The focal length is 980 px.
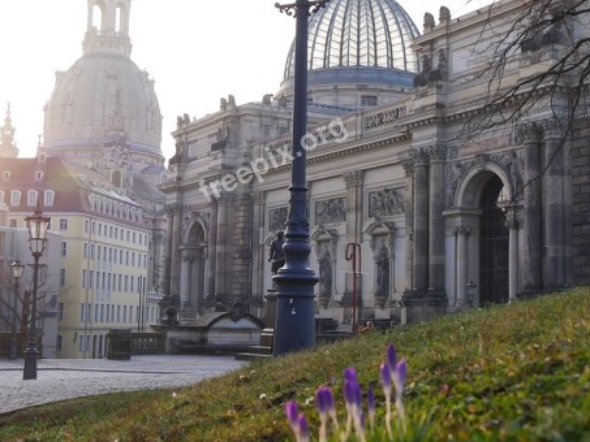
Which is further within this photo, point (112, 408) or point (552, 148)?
point (552, 148)

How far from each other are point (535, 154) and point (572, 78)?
3.94 metres

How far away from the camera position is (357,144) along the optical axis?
48240mm

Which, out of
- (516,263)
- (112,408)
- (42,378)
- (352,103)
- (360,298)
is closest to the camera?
(112,408)

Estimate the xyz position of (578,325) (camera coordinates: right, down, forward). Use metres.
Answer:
(1.86, 0.69, 6.43)

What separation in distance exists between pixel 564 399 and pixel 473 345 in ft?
8.24

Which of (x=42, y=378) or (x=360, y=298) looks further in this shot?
(x=360, y=298)

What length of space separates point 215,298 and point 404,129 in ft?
64.6

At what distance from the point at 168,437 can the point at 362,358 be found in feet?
6.35

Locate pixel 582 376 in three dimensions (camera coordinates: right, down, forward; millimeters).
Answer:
(1417, 766, 4830)

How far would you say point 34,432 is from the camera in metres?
10.3

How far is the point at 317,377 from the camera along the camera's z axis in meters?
7.68

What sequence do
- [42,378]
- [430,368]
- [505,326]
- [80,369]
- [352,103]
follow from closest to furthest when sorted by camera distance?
1. [430,368]
2. [505,326]
3. [42,378]
4. [80,369]
5. [352,103]

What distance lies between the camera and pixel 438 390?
552 centimetres

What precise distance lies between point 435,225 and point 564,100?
8.62m

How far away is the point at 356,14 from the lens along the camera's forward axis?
217ft

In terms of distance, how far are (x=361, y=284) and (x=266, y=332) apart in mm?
19846

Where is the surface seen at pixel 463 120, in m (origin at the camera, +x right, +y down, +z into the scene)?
(6.94, -4.17, 40.29)

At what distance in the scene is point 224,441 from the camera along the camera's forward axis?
591 centimetres

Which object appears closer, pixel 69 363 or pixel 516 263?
pixel 69 363

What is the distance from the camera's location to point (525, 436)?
4102 mm

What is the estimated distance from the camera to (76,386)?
18.5 m

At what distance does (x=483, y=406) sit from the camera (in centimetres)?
490
